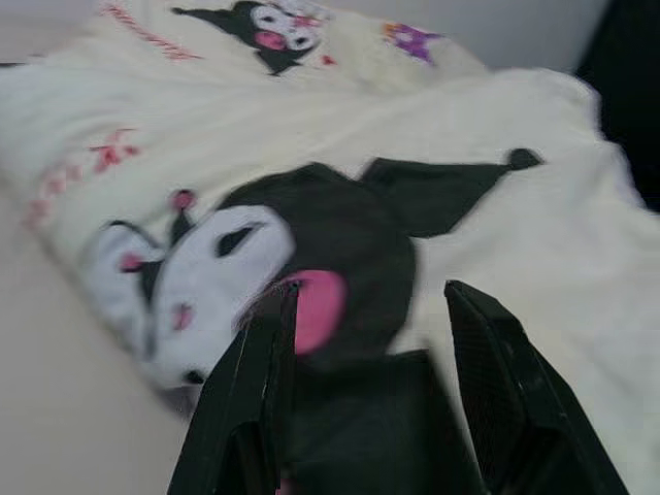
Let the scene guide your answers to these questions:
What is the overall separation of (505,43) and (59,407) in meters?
0.982

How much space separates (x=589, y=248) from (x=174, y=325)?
0.175 metres

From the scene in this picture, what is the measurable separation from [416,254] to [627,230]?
91 mm

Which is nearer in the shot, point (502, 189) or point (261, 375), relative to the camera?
point (261, 375)

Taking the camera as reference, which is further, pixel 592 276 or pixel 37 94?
pixel 37 94

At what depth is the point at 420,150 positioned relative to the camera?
0.219 meters

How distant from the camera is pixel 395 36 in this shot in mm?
725

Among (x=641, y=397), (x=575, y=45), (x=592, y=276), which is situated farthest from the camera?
(x=575, y=45)

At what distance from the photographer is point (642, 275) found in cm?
15.3

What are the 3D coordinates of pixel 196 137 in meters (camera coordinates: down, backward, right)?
(-0.066, -0.262, -0.083)

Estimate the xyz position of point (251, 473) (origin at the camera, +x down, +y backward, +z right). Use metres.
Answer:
(0.039, -0.071, -0.013)

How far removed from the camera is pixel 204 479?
0.194 ft

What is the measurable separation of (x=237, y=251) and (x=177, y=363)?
2.10 inches

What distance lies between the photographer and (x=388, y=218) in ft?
0.599

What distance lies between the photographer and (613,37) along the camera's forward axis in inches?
33.20

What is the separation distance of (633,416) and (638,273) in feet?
0.187

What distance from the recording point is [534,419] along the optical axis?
0.068 meters

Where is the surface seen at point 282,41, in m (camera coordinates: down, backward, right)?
(-0.305, -0.629, -0.071)

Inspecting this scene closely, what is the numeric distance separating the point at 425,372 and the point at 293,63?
1.809 feet

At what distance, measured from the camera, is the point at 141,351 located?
19.6 centimetres

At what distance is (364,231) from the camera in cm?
17.8

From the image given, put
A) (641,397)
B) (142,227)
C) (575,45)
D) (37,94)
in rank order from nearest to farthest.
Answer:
(641,397) < (142,227) < (37,94) < (575,45)

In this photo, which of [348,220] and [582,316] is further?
[348,220]
